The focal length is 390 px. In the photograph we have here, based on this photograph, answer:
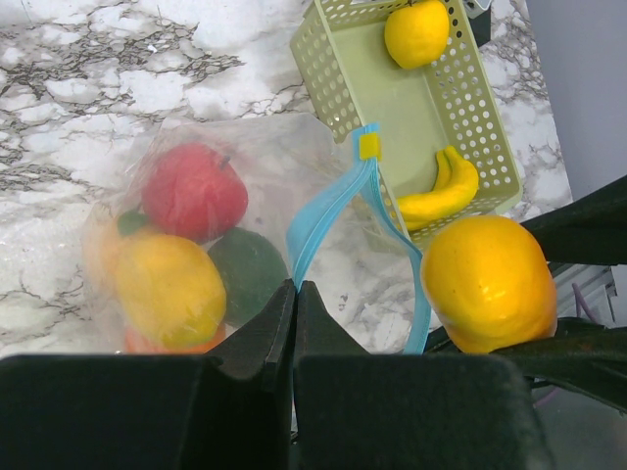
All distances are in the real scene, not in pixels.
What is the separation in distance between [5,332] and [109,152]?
0.171 metres

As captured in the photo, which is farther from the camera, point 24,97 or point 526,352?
point 24,97

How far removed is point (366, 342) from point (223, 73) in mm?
345

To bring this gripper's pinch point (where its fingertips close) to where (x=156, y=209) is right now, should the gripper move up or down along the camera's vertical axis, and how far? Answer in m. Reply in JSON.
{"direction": "up", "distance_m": 0.041}

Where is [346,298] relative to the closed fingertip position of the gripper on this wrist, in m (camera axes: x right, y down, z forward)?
(0.042, 0.050, 0.307)

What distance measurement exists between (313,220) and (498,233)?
69 mm

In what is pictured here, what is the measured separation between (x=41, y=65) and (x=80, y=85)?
31 millimetres

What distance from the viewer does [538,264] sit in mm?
141

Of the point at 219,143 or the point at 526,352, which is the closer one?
the point at 526,352

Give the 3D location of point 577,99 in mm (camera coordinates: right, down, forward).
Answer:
(459, -247, 669)

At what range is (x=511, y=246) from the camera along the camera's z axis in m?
0.139

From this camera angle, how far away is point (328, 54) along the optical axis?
38.2cm

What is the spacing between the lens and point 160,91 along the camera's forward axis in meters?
0.371

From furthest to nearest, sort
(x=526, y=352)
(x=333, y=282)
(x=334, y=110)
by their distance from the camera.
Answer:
1. (x=333, y=282)
2. (x=334, y=110)
3. (x=526, y=352)

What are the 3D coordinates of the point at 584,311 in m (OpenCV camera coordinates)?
(0.482, 0.130, 0.684)

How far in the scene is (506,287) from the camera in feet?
0.436

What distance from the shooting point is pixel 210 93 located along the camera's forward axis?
1.293ft

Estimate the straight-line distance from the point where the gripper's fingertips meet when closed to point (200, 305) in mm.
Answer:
112

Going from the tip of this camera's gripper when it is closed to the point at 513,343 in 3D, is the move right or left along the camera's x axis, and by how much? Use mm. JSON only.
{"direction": "right", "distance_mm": 88}

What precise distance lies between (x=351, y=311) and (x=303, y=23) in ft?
1.060

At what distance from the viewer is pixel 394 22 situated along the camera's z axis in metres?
0.455

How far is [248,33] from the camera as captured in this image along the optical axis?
1.369 feet

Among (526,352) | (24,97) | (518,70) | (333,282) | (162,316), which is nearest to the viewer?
(526,352)

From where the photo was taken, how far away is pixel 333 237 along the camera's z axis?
1.485 ft

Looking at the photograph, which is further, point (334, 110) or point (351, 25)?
point (351, 25)

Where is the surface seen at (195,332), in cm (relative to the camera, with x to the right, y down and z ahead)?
(-7.5, 5.7, 23.6)

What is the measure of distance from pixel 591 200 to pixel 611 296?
717 mm
